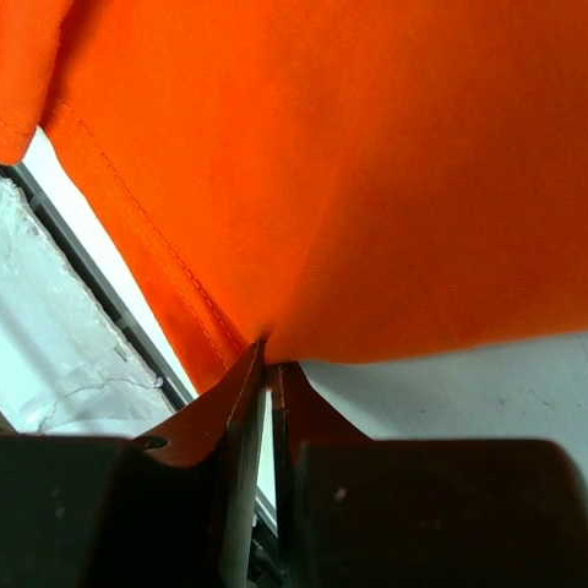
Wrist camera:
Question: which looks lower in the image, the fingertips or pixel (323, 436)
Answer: pixel (323, 436)

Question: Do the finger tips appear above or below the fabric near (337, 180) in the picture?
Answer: below

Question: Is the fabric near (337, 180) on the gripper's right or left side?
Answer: right

